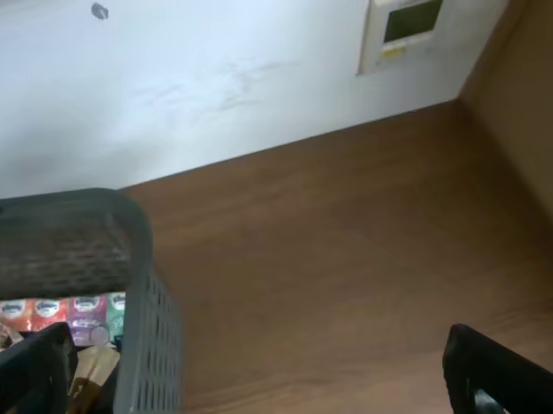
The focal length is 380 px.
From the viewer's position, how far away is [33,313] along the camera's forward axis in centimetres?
49.7

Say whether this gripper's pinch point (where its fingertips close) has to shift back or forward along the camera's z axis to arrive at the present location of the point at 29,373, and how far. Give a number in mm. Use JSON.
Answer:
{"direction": "back", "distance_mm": 20}

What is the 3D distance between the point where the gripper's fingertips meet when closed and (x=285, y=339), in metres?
0.490

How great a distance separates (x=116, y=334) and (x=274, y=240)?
27.9 cm

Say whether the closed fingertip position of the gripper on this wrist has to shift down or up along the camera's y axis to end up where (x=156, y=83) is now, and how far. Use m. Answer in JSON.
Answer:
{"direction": "up", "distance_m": 0.213}

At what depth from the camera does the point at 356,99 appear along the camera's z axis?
2.240ft

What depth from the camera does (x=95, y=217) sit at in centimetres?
37.7

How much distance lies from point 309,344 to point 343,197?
0.258 meters

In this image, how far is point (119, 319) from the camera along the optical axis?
1.617 ft

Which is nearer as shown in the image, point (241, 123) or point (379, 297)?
point (379, 297)

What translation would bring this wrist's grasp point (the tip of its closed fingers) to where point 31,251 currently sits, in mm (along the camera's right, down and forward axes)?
(-290, 19, 339)

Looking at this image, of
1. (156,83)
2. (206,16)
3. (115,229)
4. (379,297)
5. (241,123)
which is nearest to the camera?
(115,229)

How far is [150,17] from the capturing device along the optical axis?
44.9 centimetres

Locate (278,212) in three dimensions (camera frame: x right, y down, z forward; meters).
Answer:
(0.002, 0.009, 0.661)

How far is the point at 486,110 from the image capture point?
0.714 meters

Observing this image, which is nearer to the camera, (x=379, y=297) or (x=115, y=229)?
(x=115, y=229)

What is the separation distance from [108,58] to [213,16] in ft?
0.483

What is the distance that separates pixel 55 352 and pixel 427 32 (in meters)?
0.644

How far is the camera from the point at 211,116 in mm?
619

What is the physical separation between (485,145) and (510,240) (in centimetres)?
19.2

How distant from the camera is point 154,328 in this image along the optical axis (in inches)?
15.14

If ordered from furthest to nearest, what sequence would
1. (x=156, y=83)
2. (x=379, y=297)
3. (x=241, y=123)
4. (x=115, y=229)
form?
1. (x=241, y=123)
2. (x=379, y=297)
3. (x=156, y=83)
4. (x=115, y=229)

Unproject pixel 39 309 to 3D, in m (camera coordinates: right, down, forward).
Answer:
(-0.326, 0.142, 0.497)

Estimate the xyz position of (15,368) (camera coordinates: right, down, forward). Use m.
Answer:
(-0.051, 0.032, 0.070)

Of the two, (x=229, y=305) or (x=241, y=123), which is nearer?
(x=229, y=305)

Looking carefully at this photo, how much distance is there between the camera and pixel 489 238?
2.015ft

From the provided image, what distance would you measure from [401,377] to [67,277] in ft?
1.575
